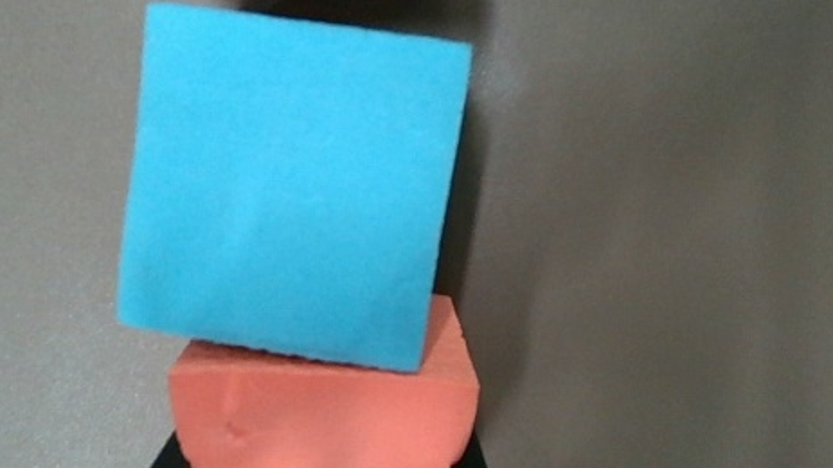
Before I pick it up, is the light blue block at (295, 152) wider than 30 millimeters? Yes
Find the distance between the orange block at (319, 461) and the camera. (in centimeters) It's roughly 12.9 centimeters from the lens.
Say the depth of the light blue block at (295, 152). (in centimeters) The light blue block at (295, 152) sits about 12.6 centimeters away.
